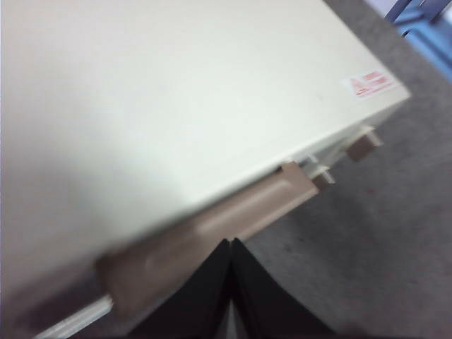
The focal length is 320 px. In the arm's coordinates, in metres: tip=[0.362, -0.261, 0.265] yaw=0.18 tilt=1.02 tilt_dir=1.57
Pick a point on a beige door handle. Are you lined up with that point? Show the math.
Beige door handle: pixel (212, 229)
Going straight down, the gripper lands at: (219, 268)
Gap right in the picture ≈ 0.000 m
Gap up in the picture ≈ 0.026 m
Picture right, in the arm's axes = (cos(yaw), sin(yaw)) = (cos(0.18), sin(0.18)) = (0.984, 0.179)
Picture up, in the arm's axes = (-sin(yaw), cos(yaw)) = (-0.179, 0.984)
Move = gap right × picture right + gap up × picture up = 0.000 × (0.984, 0.179) + 0.026 × (-0.179, 0.984) = (-0.005, 0.026) m
Goal = tip + move = (0.362, -0.261) + (-0.005, 0.026) = (0.357, -0.235) m
Length of the move = √((-0.005)² + 0.026²) = 0.026 m
Lined up (within 0.02 m)? 0.026 ≥ 0.02, so no
